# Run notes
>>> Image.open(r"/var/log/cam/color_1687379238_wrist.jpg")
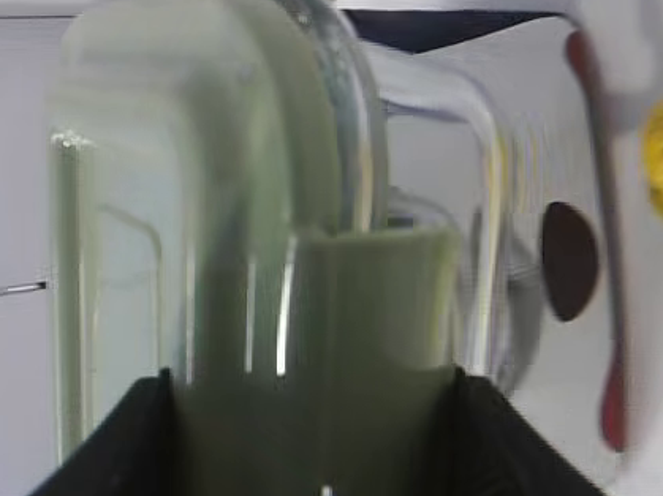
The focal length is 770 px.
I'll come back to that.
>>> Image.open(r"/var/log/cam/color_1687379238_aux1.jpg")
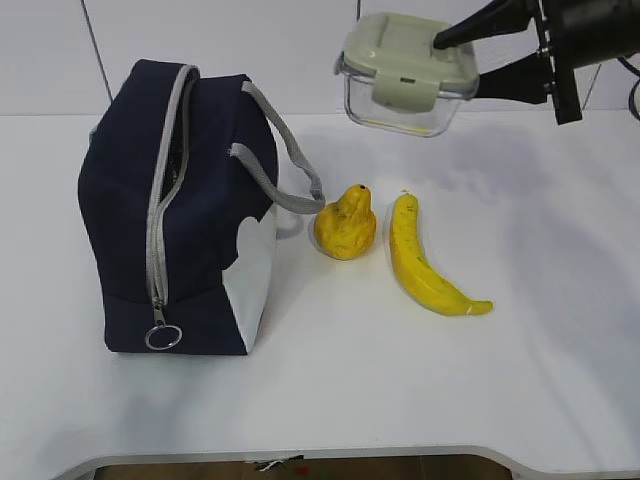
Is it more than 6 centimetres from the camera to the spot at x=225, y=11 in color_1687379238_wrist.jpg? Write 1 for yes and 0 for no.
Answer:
1
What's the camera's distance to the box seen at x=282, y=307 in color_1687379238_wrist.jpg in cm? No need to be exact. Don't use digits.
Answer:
nine centimetres
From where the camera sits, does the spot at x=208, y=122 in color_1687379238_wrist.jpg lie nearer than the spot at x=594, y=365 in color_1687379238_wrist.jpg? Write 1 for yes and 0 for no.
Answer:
1
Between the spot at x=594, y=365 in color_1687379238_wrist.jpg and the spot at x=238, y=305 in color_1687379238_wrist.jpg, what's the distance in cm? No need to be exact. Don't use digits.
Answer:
thirty centimetres
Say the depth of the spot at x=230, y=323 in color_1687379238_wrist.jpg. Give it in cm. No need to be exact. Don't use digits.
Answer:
ten centimetres
